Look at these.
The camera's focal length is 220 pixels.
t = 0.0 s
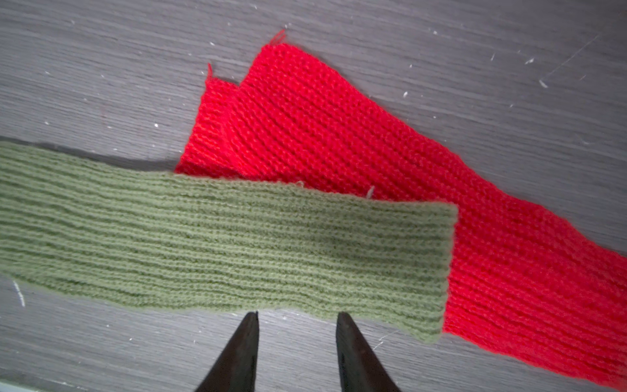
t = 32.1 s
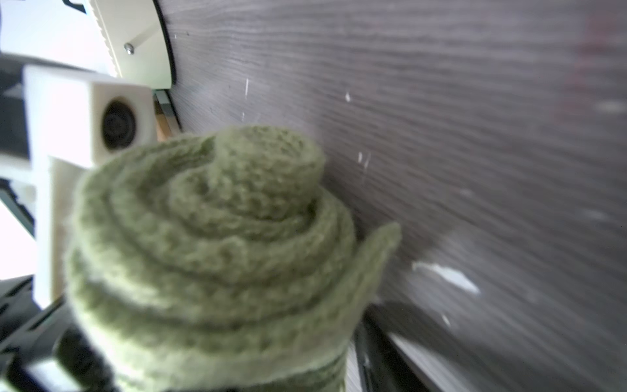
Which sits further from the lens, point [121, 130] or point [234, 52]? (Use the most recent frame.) point [234, 52]
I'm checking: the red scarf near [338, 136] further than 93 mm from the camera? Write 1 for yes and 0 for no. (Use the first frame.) 1
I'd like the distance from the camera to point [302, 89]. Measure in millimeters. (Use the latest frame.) ~78 mm
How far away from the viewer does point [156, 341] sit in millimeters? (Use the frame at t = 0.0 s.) ~187 mm
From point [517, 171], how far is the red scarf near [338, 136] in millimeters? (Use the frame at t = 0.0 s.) ~130 mm
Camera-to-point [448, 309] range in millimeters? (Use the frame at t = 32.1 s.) ~61 mm
